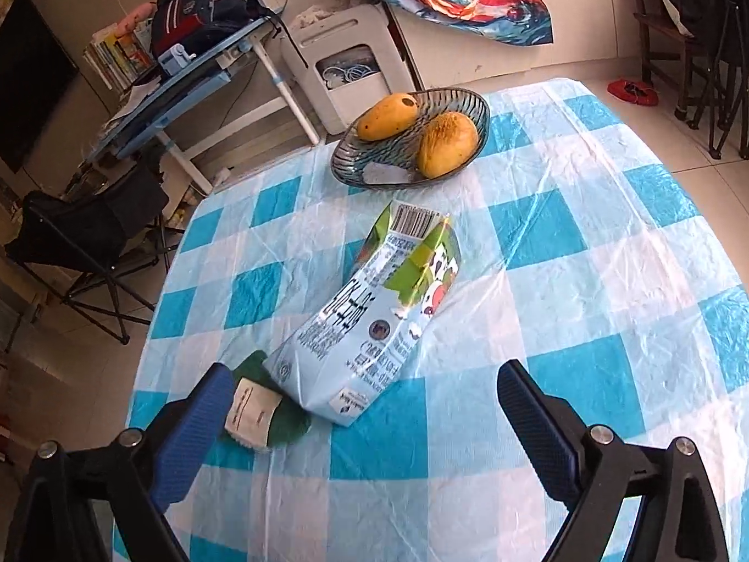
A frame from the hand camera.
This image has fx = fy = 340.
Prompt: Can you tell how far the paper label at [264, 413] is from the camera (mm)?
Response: 164 millimeters, roughly.

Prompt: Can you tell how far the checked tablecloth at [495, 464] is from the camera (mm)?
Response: 124 millimeters, roughly.

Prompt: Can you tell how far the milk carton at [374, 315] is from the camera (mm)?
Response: 157 millimeters, roughly.

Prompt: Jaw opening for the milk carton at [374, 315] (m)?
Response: The milk carton at [374, 315]: about 0.047 meters.

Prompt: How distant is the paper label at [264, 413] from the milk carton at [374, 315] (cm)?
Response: Somewhere around 8.1 centimeters.

